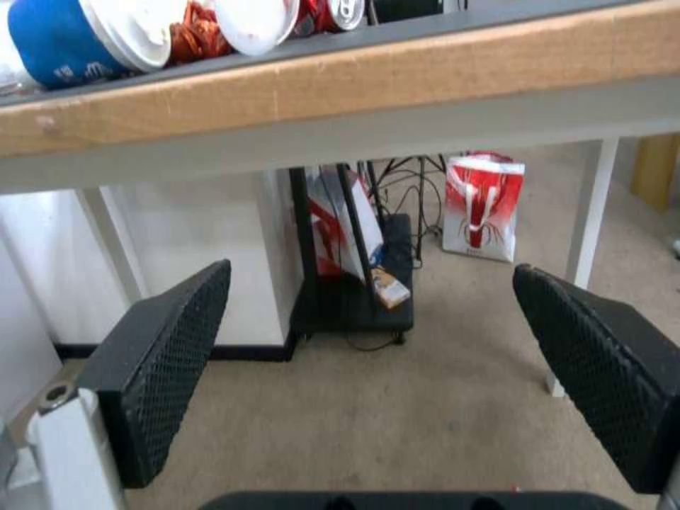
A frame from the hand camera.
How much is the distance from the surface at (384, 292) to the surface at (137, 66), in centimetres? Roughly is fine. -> 96cm
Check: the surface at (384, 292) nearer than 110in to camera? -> yes
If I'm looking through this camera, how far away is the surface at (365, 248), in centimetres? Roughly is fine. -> 109cm
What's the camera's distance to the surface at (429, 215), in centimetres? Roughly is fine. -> 176cm
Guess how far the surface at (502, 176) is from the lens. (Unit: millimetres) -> 1294mm
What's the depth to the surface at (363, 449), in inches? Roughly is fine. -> 34in
